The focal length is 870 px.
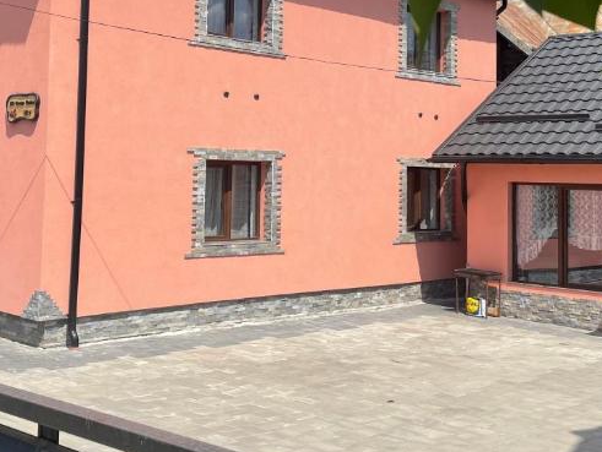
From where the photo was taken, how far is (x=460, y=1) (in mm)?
17252

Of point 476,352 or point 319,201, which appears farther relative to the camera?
point 319,201

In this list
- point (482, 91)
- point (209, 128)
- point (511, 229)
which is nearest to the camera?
point (209, 128)

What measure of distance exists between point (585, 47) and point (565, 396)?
9.50 meters

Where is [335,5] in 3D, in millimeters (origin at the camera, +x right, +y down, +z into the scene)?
(594, -3807, 14812)

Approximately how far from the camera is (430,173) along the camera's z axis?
56.9 ft

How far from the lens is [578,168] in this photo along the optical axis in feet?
47.2

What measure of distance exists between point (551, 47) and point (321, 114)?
5739 millimetres

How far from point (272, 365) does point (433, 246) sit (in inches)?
275

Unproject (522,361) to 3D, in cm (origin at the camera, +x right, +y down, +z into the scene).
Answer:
(279, 169, 1159)

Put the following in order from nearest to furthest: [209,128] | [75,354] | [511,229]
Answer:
[75,354] → [209,128] → [511,229]

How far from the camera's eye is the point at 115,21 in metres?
11.8

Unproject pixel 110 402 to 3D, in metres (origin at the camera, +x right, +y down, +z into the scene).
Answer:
(-1.91, 1.75, 8.80)

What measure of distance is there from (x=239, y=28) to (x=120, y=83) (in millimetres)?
2649

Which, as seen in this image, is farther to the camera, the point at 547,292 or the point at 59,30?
the point at 547,292

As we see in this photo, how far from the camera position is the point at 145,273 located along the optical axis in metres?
12.3

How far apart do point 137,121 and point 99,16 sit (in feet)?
5.18

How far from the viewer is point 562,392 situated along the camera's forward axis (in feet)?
32.9

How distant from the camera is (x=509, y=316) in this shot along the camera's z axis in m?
15.2

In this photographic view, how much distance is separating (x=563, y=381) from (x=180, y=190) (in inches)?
225

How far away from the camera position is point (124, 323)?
1212cm

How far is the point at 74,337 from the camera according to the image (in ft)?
37.2

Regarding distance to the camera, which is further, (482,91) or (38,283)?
(482,91)
